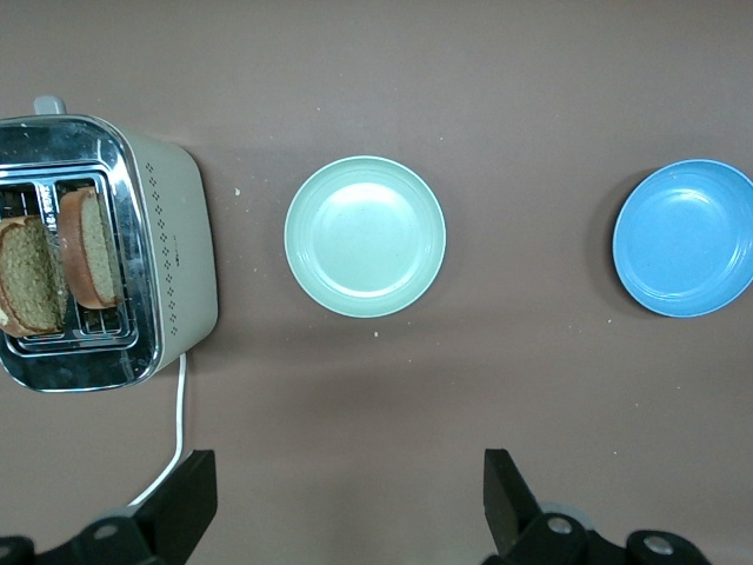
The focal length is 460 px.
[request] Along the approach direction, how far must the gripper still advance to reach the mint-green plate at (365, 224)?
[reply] 42.5 cm
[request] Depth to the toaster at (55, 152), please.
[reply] 38.8 cm
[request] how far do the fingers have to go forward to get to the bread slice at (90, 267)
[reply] 21.3 cm
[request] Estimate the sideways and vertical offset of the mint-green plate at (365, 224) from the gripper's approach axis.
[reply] 1.0 cm to the left and 10.6 cm up
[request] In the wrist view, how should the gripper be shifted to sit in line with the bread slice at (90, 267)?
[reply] 22.9 cm to the left and 6.0 cm up
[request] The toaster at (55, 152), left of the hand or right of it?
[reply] Left
